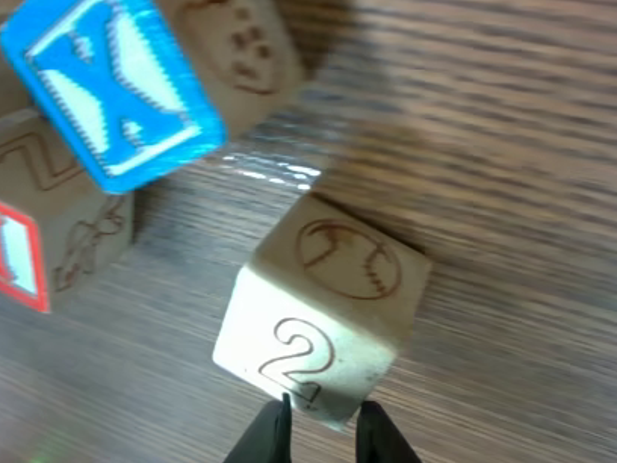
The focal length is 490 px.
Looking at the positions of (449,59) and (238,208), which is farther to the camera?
(238,208)

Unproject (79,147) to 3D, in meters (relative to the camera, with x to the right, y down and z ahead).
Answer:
(-0.037, -0.014, 0.081)

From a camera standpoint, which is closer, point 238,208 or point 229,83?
point 229,83

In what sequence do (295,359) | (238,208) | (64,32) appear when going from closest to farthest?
(64,32) → (295,359) → (238,208)

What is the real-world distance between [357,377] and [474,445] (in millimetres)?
61

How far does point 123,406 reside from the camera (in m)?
0.192

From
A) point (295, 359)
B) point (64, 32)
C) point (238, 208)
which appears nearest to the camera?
point (64, 32)

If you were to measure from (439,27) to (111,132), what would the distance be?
0.055m

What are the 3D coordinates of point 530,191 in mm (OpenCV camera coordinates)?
(40, -7, 87)

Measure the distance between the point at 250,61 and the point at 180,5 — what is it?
0.045ft

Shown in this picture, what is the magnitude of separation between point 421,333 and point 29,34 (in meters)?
0.095

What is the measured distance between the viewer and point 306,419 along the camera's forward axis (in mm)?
150

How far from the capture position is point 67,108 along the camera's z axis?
78 mm

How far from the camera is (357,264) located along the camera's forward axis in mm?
95

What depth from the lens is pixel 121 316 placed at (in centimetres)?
15.8

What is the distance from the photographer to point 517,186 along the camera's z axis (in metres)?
0.088

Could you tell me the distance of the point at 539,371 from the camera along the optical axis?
4.22 inches

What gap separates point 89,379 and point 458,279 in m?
0.153

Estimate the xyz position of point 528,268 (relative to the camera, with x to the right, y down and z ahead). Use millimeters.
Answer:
(44, 7, 95)

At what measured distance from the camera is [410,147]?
92 mm

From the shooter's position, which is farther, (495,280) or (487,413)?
(487,413)

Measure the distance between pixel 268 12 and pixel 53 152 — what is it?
6.2cm

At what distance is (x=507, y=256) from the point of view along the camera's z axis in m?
0.096
